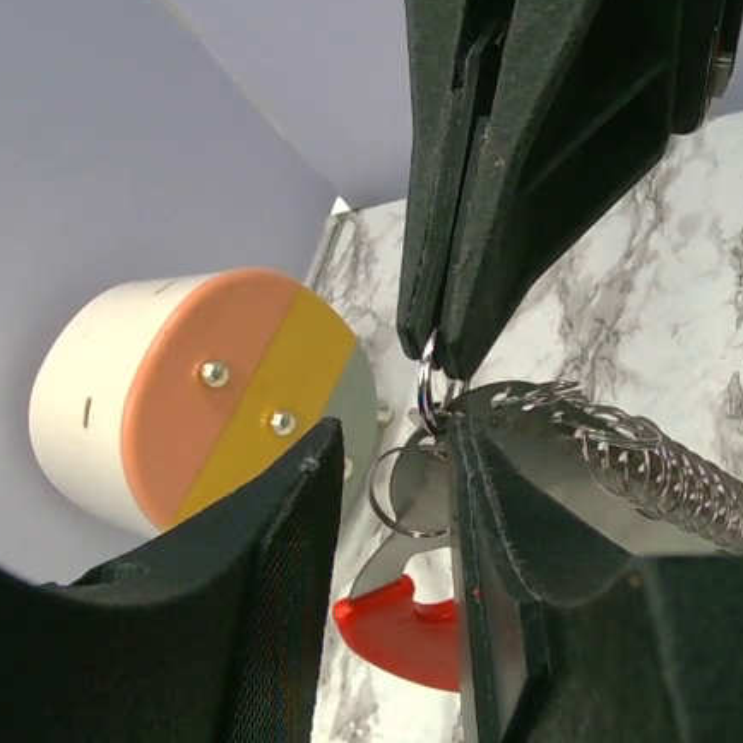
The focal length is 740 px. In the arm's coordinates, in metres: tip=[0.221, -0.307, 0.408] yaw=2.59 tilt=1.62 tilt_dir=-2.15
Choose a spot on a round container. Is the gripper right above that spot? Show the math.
Round container: pixel (199, 365)
Where the gripper would land: (427, 463)
Gap right in the picture: about -0.285 m
Gap up in the picture: about 0.268 m
Picture right, in the arm's axes = (cos(yaw), sin(yaw)) = (cos(2.59), sin(2.59)) = (-0.852, 0.524)
Picture up, in the arm's axes = (-sin(yaw), cos(yaw)) = (-0.524, -0.852)
Move = gap right * picture right + gap up * picture up = -0.285 * (-0.852, 0.524) + 0.268 * (-0.524, -0.852) = (0.102, -0.378) m
Goal = tip + move = (0.221, -0.307) + (0.102, -0.378) = (0.323, -0.685) m
Distance to move = sqrt(0.102^2 + (-0.378)^2) = 0.392 m
Lined up (within 0.02 m)? 0.392 >= 0.02, so no
